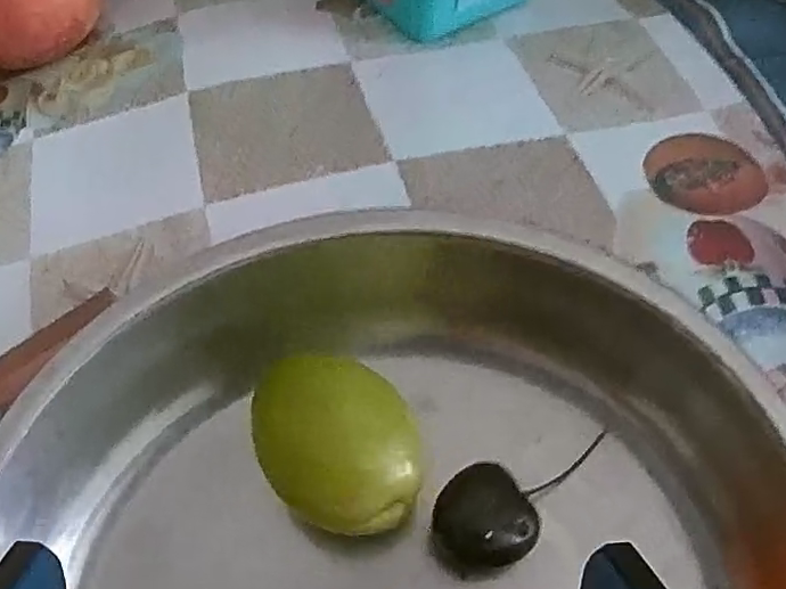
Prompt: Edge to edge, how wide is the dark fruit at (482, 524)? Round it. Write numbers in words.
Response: One inch

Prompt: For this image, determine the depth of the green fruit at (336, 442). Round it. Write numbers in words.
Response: Six inches

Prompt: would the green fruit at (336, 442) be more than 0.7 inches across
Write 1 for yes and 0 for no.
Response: 1

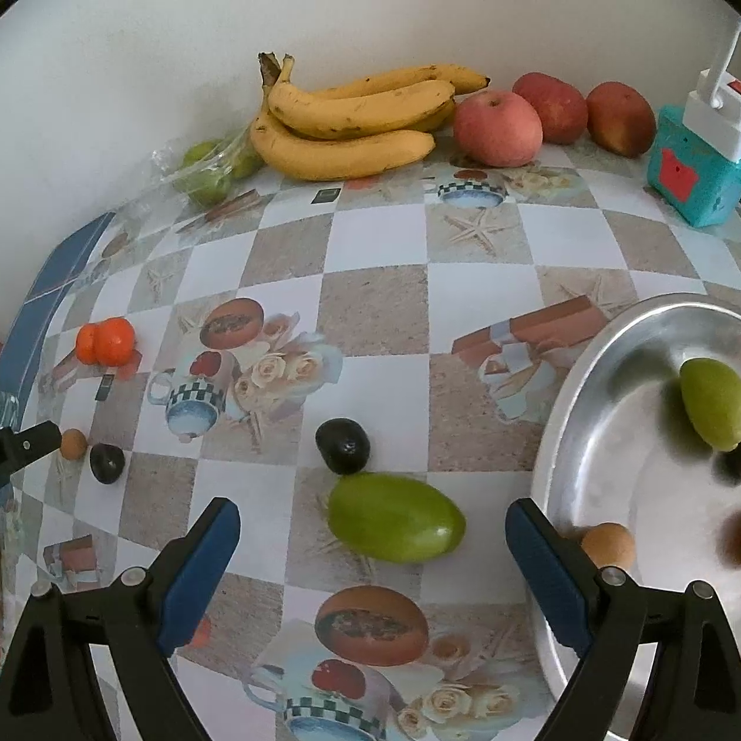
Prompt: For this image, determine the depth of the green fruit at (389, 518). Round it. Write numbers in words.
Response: Five inches

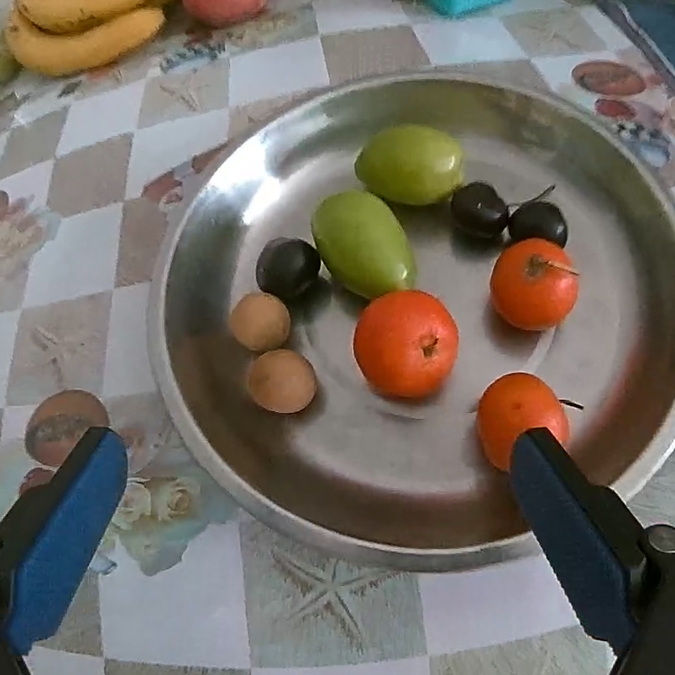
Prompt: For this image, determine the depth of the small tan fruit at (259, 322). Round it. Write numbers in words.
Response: Eight inches

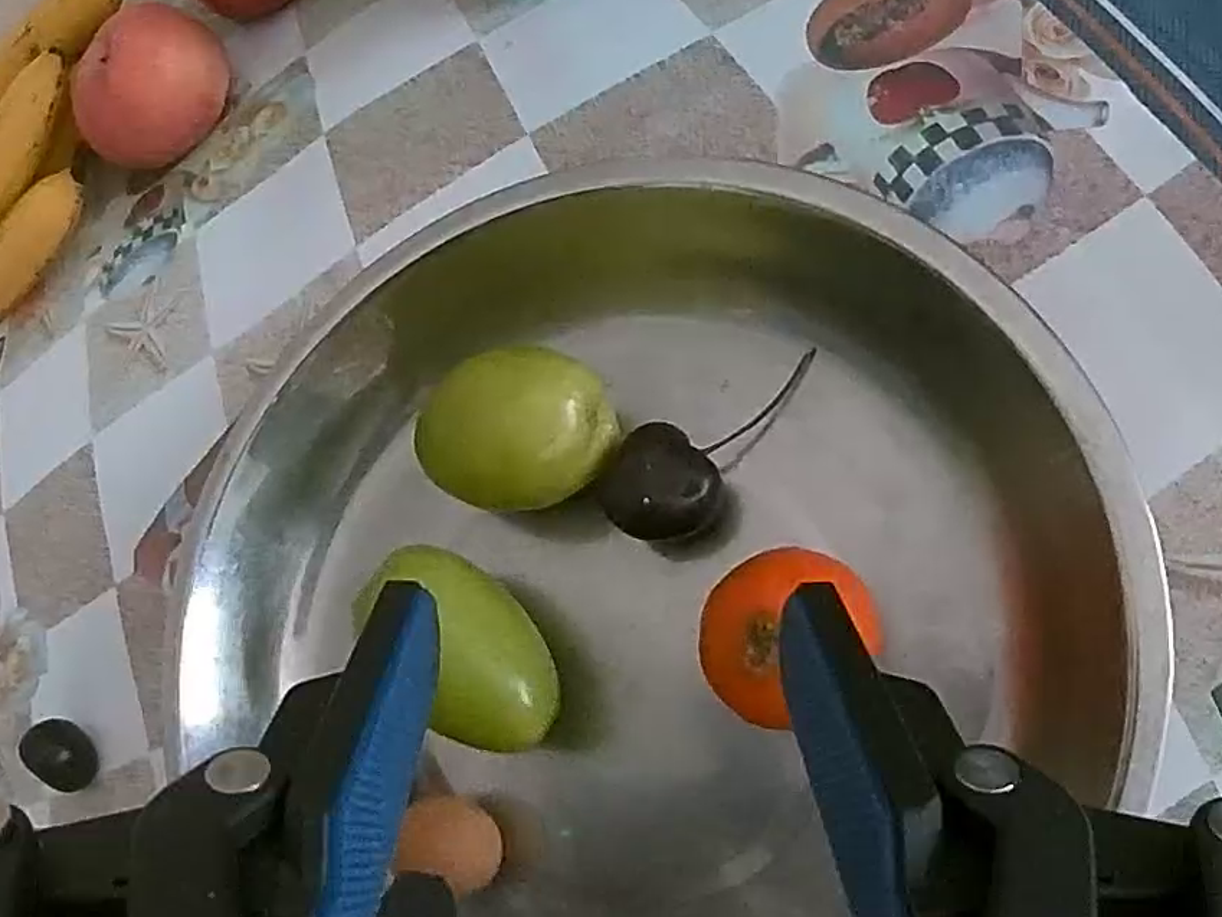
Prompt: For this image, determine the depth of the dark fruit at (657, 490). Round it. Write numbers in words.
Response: Eight inches

